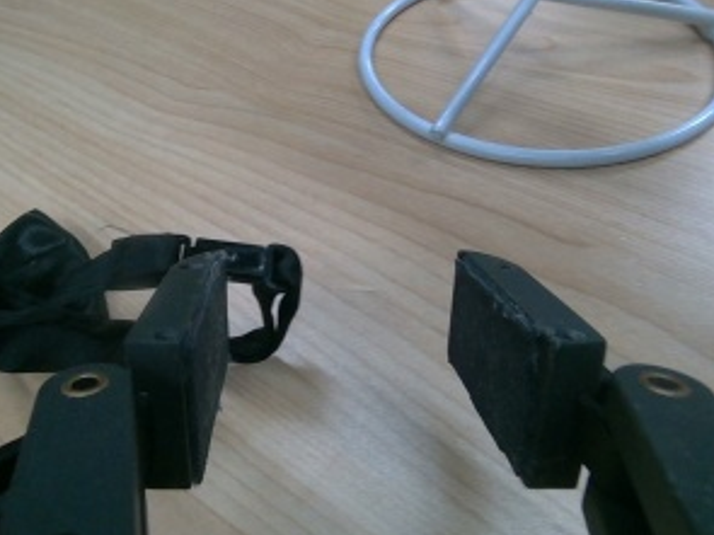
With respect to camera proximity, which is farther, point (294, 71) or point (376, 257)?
point (294, 71)

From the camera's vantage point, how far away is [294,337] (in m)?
0.14

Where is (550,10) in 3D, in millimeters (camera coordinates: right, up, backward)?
(82, 110, -234)

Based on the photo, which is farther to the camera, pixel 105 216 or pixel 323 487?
pixel 105 216

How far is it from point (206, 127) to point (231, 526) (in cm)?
14.5

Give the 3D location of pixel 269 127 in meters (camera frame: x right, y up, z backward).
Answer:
(-0.033, 0.053, -0.197)

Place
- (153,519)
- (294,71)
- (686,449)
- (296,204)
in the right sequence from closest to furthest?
1. (686,449)
2. (153,519)
3. (296,204)
4. (294,71)

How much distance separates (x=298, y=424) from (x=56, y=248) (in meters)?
0.09

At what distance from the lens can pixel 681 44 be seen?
0.21 metres

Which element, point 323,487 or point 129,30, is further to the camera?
point 129,30

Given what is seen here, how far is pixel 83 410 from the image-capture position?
0.193 feet

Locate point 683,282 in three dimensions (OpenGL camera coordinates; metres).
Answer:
(0.086, -0.004, -0.149)

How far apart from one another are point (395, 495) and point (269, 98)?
0.511 ft

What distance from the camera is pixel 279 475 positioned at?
0.12 metres

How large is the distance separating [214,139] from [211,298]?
128mm

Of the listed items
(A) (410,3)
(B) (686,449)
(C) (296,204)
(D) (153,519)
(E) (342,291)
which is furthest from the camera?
(A) (410,3)

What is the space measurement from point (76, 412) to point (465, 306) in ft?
0.22

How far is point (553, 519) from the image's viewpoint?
0.376 feet

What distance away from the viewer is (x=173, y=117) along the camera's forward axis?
205 mm

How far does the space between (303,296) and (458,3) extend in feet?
0.56

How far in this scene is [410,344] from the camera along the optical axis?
140 mm

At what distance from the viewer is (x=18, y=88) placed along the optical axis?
22.7 cm

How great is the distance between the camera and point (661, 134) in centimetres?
17.7
